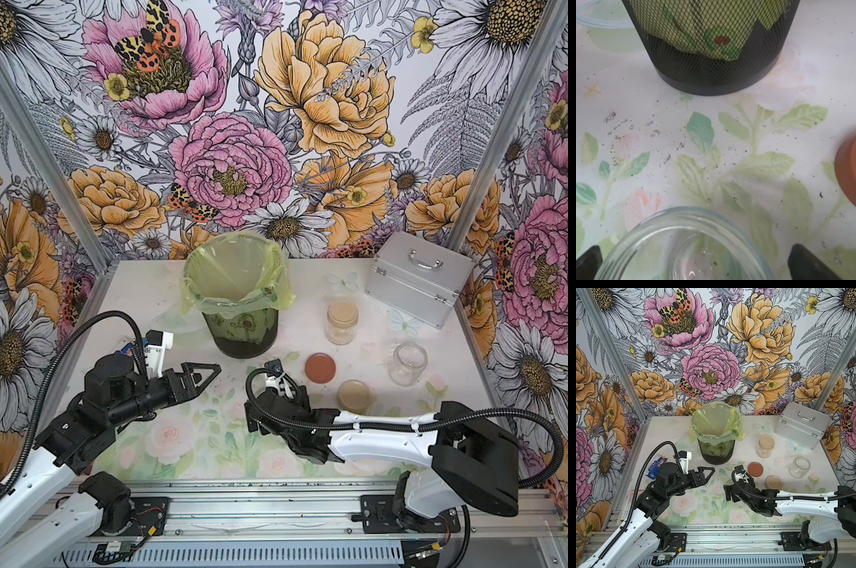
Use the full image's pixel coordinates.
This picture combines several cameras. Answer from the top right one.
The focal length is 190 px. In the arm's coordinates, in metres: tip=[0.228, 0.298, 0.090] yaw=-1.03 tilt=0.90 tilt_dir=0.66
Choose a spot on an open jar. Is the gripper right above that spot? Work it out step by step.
Open jar: pixel (681, 270)
Where the gripper would land: (711, 246)
Error right in the picture ≈ -0.025 m
Error up in the picture ≈ -0.016 m
Picture right, in the arm's axes = (cos(yaw), sin(yaw)) = (cos(-1.03), sin(-1.03)) = (0.515, -0.857)
Picture up, in the arm's axes = (-sin(yaw), cos(yaw)) = (0.857, 0.515)
Move = error right × picture right + error up × picture up = -0.025 × (0.515, -0.857) + (-0.016) × (0.857, 0.515) = (-0.027, 0.013) m
Target = tip + move = (0.228, 0.298) + (-0.027, 0.013) = (0.201, 0.311) m
Distance to move = √((-0.027)² + 0.013²) = 0.030 m
Lined up (within 0.02 m)? 0.030 ≥ 0.02, so no
